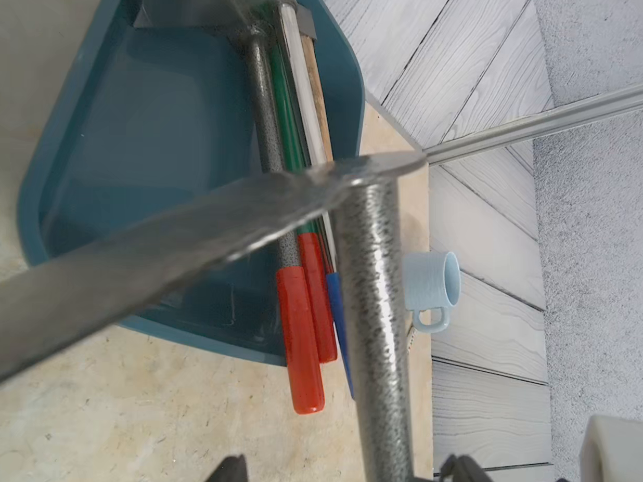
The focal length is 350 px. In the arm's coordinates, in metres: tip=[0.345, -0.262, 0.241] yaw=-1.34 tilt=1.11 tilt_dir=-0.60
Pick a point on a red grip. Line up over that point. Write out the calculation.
Red grip: at (293, 289)
Going straight down, the gripper lands at: (44, 394)
Gap right in the image ~ 0.123 m
Gap up in the image ~ 0.067 m
Image right, in the arm's axes = (cos(yaw), sin(yaw)) = (cos(-1.34), sin(-1.34)) = (0.229, -0.973)
Image up, in the arm's axes = (-sin(yaw), cos(yaw)) = (0.973, 0.229)
Move = gap right * image right + gap up * image up = 0.123 * (0.229, -0.973) + 0.067 * (0.973, 0.229) = (0.093, -0.104) m
Target = tip + move = (0.345, -0.262) + (0.093, -0.104) = (0.438, -0.366) m
Length of the move = sqrt(0.093**2 + (-0.104)**2) = 0.140 m
Already lined up (within 0.02 m)? 0.140 >= 0.02, so no
